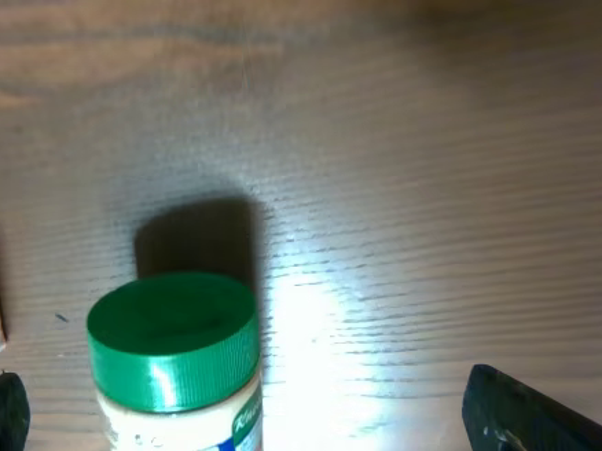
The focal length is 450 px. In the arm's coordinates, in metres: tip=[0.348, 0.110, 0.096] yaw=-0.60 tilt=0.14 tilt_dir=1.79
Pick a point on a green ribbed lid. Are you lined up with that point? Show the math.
Green ribbed lid: pixel (173, 323)
Going straight down, the gripper lands at: (264, 245)
Gap right in the picture: about -0.029 m
Gap up in the picture: about -0.013 m
Picture right, in the arm's axes = (cos(yaw), sin(yaw)) = (cos(-0.60), sin(-0.60)) = (0.825, -0.565)
Picture up, in the arm's axes = (-sin(yaw), cos(yaw)) = (0.565, 0.825)
Move = gap right * picture right + gap up * picture up = -0.029 * (0.825, -0.565) + (-0.013) * (0.565, 0.825) = (-0.031, 0.006) m
Goal = tip + move = (0.348, 0.110) + (-0.031, 0.006) = (0.317, 0.116) m
Length of the move = sqrt((-0.031)^2 + 0.006^2) = 0.032 m
Lined up (within 0.02 m)? 0.032 >= 0.02, so no
